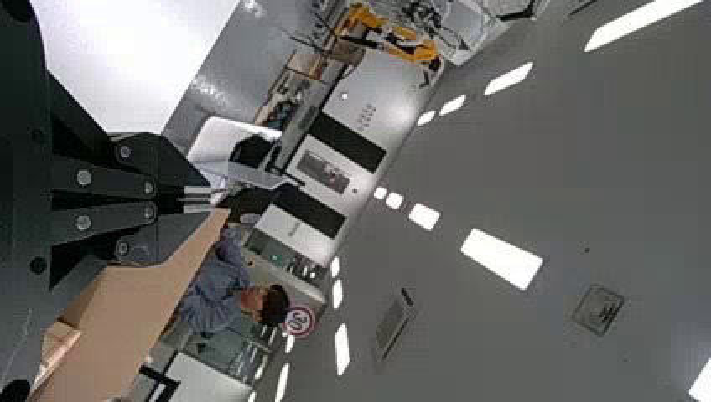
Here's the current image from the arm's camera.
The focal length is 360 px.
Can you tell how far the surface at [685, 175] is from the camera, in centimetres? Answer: About 195.6 centimetres.
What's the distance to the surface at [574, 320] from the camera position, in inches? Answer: That's 82.7 inches.
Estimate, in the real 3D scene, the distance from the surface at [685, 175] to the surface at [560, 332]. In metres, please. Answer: Somewhere around 1.104 metres.
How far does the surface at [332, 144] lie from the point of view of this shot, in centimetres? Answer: Estimated at 965.3 centimetres.
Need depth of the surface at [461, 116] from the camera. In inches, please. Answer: It's roughly 248.3 inches from the lens.
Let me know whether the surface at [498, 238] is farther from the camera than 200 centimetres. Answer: Yes
